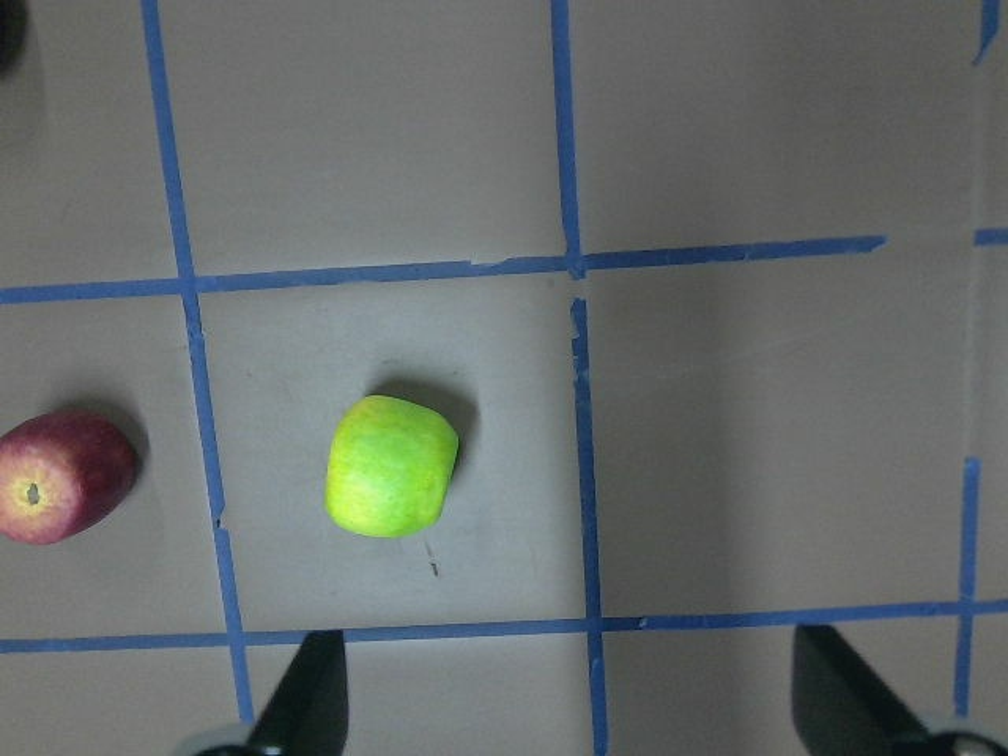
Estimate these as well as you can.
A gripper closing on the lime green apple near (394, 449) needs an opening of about 6.5 cm.
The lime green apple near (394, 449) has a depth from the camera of 39.0 cm.
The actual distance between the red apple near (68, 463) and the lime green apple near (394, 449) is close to 19.0 cm.
